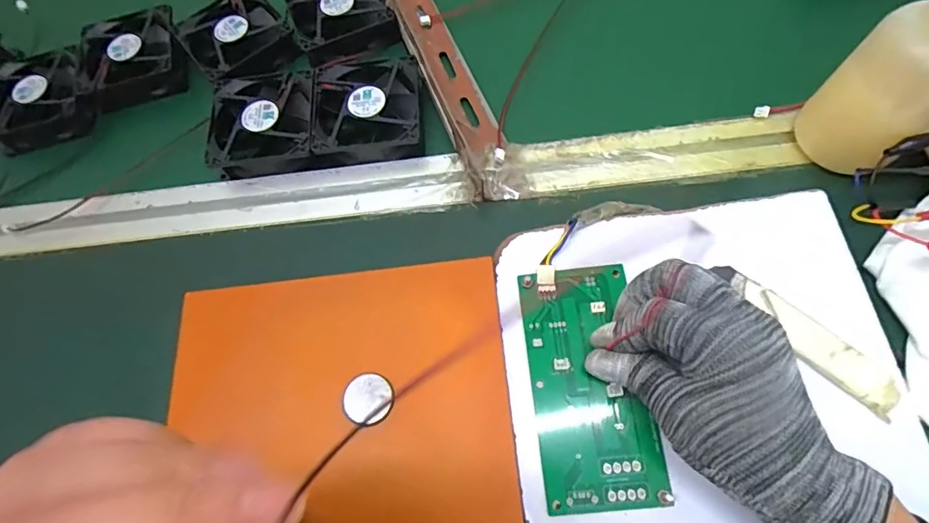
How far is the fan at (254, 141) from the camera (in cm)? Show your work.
Endpoints: (257, 76), (257, 177)
True span ≈ 7.8 cm
Apparent span = 177 − 76 = 101 px
Focal length ≈ 510 px
Depth = focal length × true span ÷ apparent span = 510 × 7.8 ÷ 101 = 39.4 cm
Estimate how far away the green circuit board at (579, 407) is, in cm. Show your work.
Endpoints: (578, 268), (611, 511)
True span ≈ 14.0 cm
Apparent span = √((611 − 578)² + (511 − 268)²) = 245 px
Depth = focal length × true span ÷ apparent span = 510 × 14.0 ÷ 245 = 29.1 cm
